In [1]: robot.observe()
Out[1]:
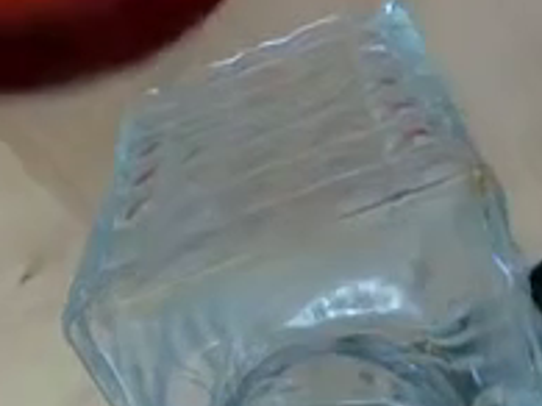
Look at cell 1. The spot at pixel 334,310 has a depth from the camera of 4.5 in.
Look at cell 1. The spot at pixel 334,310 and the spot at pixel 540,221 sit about 3.8 in from each other.
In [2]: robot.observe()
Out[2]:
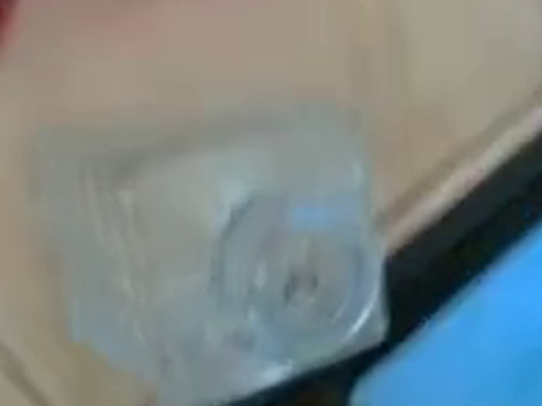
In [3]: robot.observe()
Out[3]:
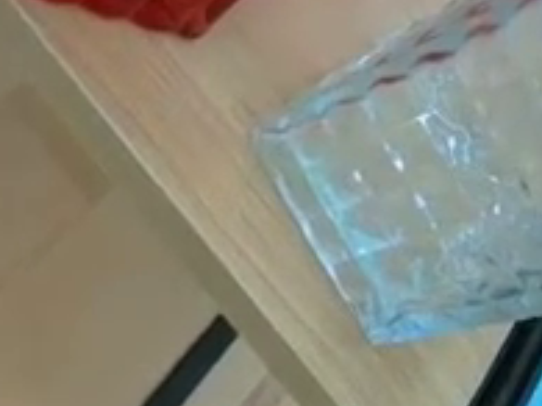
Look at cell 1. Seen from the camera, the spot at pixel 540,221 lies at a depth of 7.8 in.
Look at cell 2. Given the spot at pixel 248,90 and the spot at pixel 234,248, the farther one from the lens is the spot at pixel 248,90.
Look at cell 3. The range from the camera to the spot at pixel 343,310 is 7.1 in.
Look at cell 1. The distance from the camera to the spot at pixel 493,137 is 7.4 in.
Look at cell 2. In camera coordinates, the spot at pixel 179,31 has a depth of 9.2 in.
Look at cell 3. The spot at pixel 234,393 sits 13.1 in from the camera.
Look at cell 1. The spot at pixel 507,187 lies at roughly 7.6 in from the camera.
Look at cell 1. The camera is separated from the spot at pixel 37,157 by 6.4 in.
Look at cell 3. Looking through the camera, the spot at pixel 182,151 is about 6.6 in away.
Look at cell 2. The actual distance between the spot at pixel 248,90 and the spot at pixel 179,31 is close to 0.9 in.
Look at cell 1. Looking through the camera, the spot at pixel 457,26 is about 7.0 in away.
